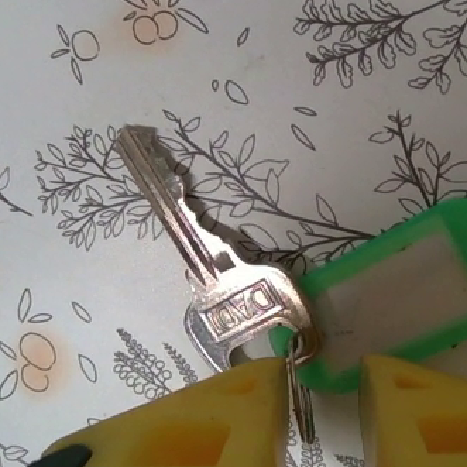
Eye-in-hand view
[request] If tape were laid horizontally from the left edge of the picture, which would it reach using less tape, the silver key at (193, 257) or the green tag at (419, 285)?
Options: the green tag | the silver key
[reply] the silver key
[request] If someone looked at this image through the back of the sheet, on which side of the green tag at (419, 285) would they see the silver key at (193, 257), right or left?
Options: right | left
[reply] right
